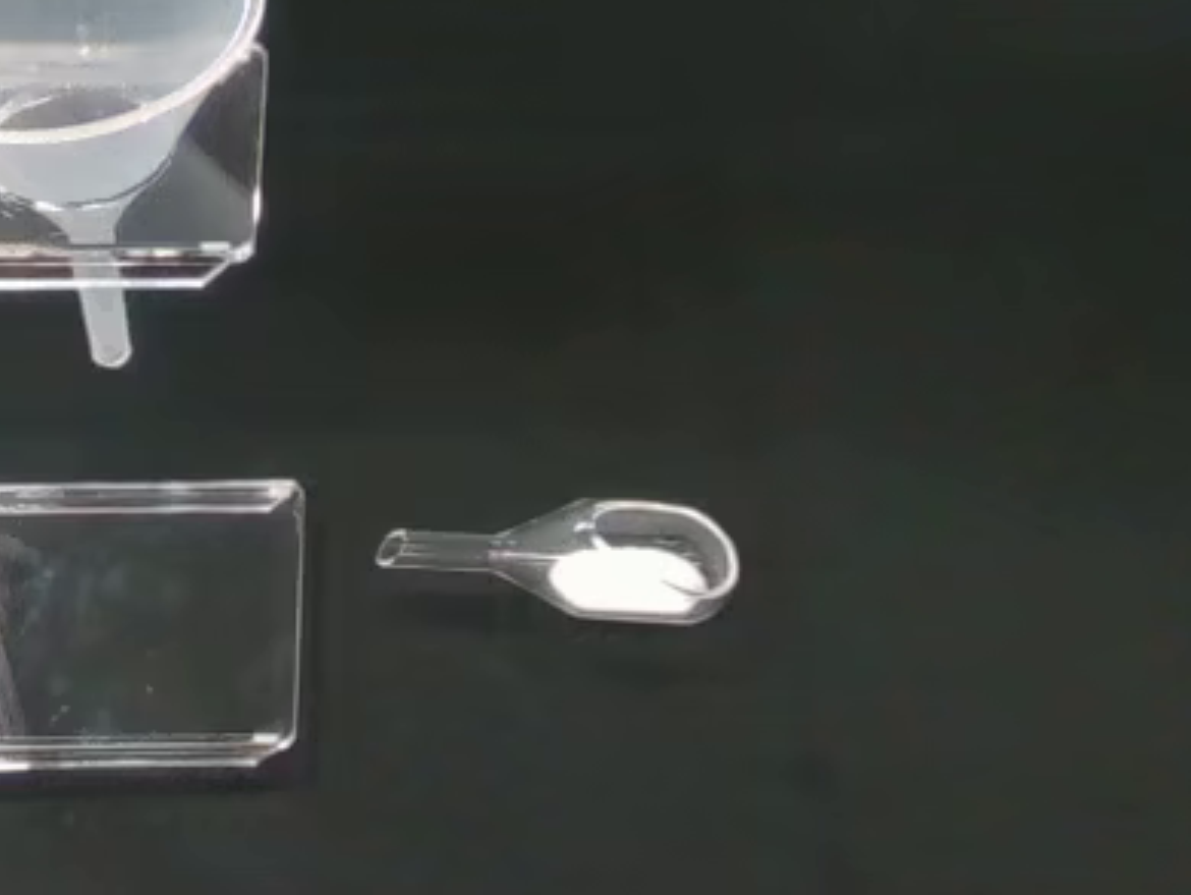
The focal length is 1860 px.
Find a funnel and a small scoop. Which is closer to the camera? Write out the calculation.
Funnel: at (50, 25), depth ~ 43.4 cm
Small scoop: at (600, 560), depth ~ 55.6 cm
Compare the depths: 43.4 < 55.6
Answer: funnel
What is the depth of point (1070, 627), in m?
0.548
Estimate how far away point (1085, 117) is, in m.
0.712
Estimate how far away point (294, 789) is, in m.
0.512
